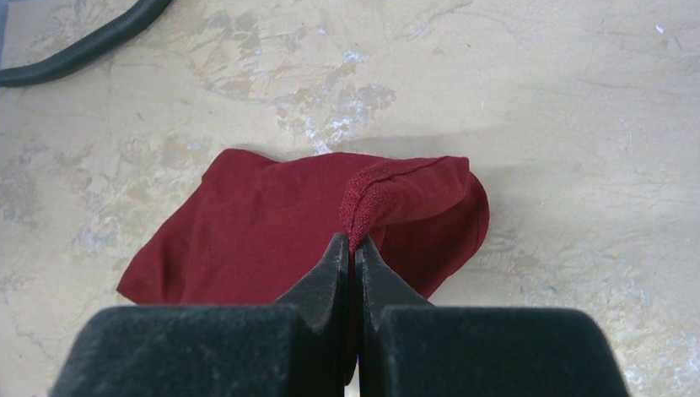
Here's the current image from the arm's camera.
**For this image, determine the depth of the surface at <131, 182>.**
approx. 17.6 in

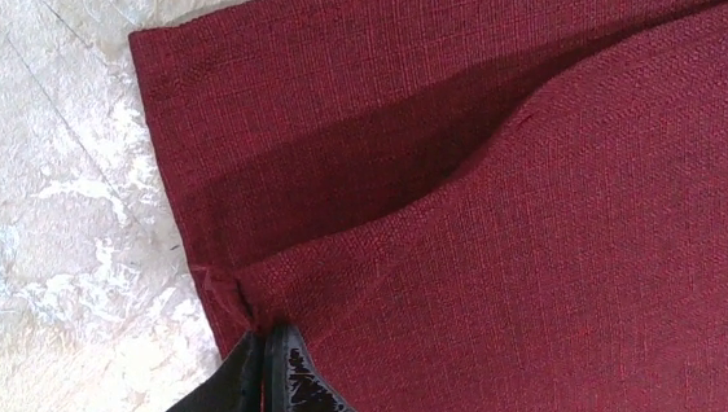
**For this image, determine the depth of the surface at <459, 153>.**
approx. 6.4 in

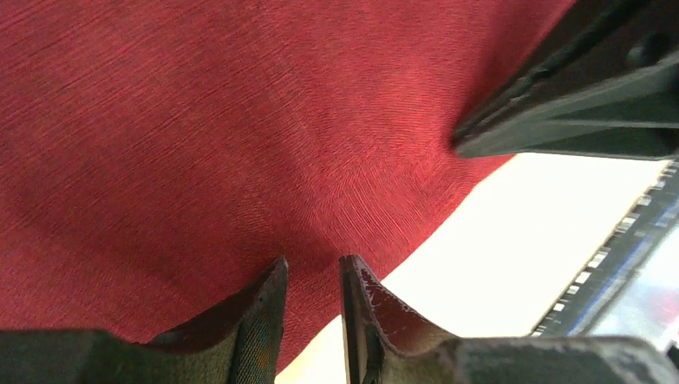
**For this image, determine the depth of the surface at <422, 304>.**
approx. 8.5 in

